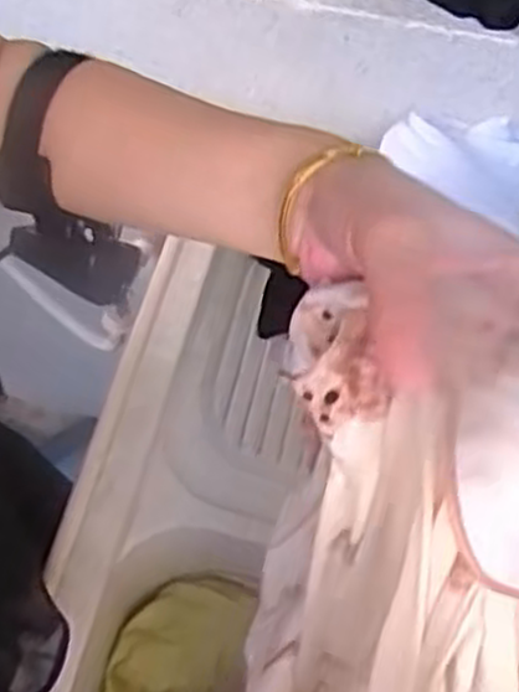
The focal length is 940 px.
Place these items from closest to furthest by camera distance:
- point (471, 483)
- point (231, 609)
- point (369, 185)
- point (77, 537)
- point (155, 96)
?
point (471, 483) < point (369, 185) < point (155, 96) < point (77, 537) < point (231, 609)

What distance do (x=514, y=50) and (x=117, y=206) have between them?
451mm

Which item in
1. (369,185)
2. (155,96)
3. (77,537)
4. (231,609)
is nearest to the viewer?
(369,185)

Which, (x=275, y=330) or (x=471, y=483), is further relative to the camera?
(x=275, y=330)

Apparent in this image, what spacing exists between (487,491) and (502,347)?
0.138 feet

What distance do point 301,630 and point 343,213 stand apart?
0.236 metres

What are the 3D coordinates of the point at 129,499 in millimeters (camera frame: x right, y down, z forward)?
(-92, 107, 679)

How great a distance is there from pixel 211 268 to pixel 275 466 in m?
0.170

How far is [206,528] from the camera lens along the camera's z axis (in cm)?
69.4

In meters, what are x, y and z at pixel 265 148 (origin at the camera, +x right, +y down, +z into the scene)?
(0.002, -0.079, 0.369)

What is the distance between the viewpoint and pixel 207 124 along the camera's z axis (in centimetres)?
40.2

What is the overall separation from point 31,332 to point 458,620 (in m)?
1.177

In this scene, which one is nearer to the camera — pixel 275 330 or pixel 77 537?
pixel 77 537

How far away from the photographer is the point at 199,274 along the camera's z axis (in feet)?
2.528

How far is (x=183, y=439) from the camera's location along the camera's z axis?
0.718m

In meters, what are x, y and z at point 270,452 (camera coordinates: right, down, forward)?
(0.008, 0.083, 0.754)

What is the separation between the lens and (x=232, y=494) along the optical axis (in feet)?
2.327

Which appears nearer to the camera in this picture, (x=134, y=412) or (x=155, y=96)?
(x=155, y=96)

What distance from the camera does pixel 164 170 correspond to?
399mm

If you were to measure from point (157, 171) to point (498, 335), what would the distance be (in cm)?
18.2

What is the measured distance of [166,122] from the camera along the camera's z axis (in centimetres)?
41.1

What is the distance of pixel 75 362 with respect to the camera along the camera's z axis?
1.429 meters

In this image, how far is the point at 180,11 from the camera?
0.793 m
